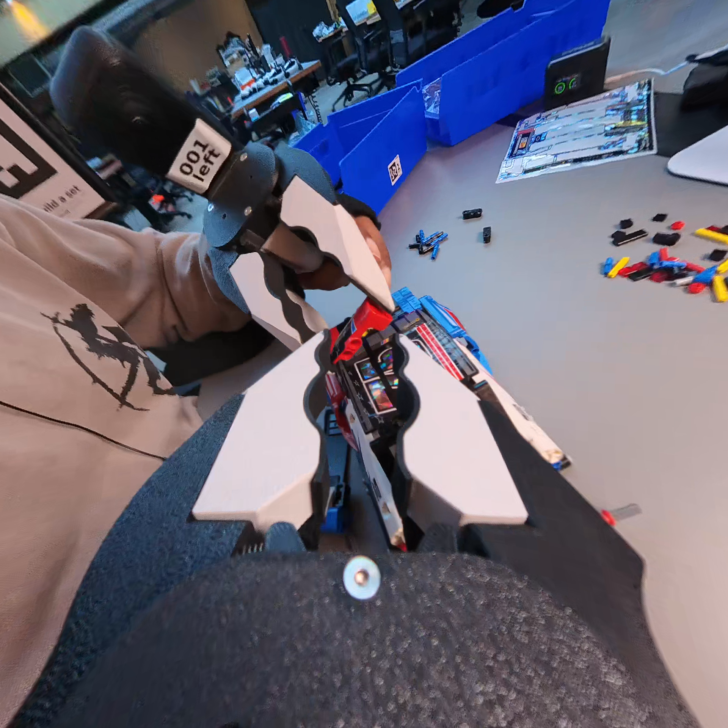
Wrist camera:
more remote of the point at (38,594) and the point at (394,261) ... the point at (394,261)
distance from camera to the point at (120,609) ... 4.9 cm
the point at (71,398) z distance from camera ... 22.7 cm
